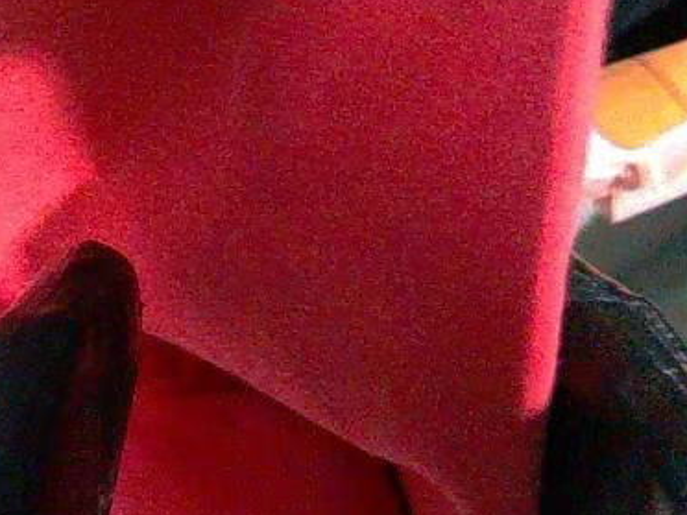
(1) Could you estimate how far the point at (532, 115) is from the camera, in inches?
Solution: About 2.5in from the camera.
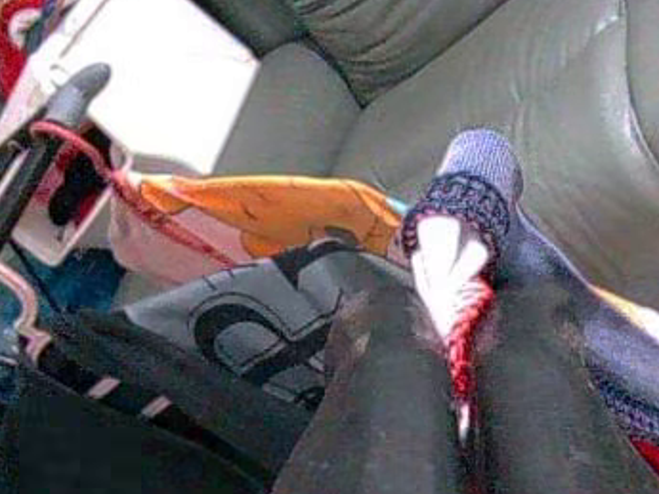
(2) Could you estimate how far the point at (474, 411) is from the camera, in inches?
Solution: About 2.9in from the camera.
